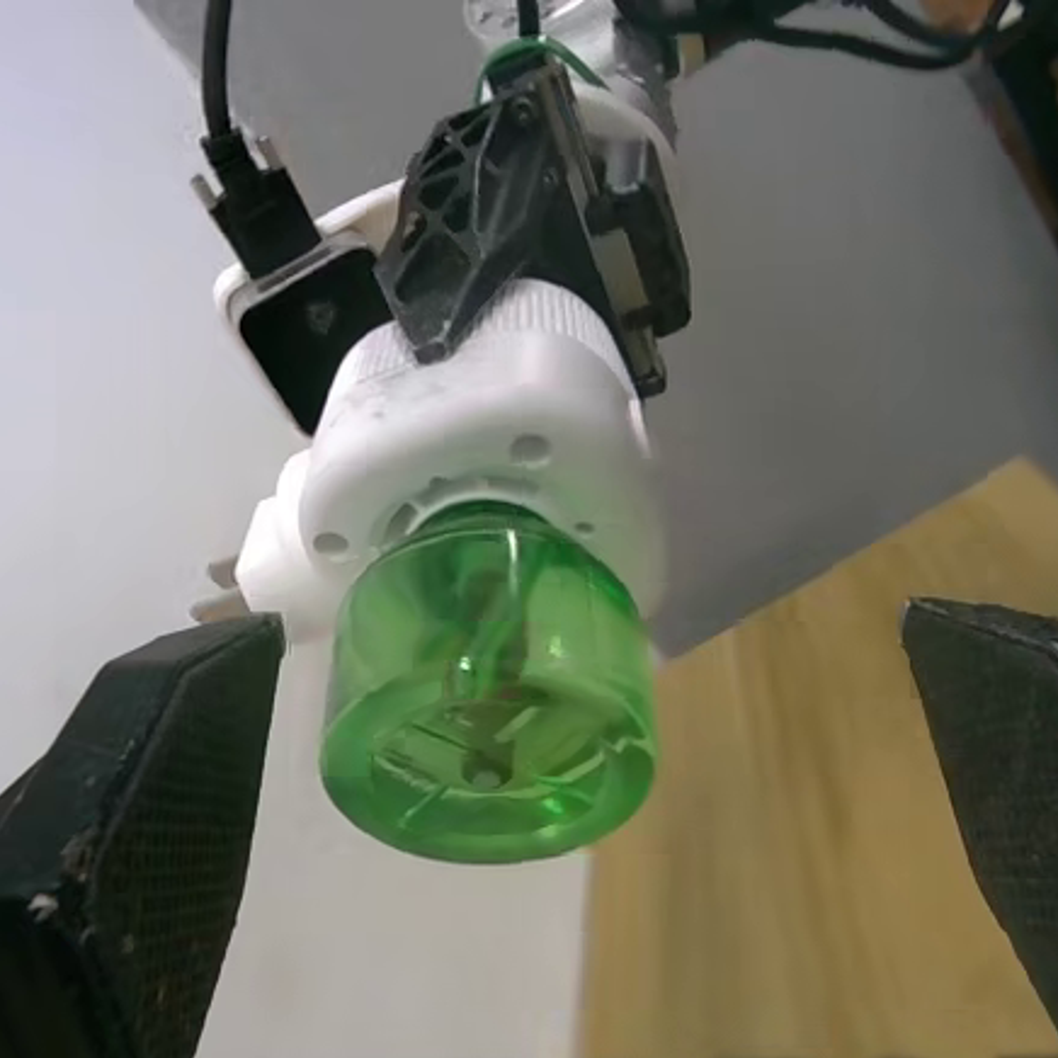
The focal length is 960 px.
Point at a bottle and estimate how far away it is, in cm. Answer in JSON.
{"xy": [486, 692], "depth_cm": 11.4}
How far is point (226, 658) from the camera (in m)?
0.09
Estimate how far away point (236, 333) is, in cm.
22.0
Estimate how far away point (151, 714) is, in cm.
7.4
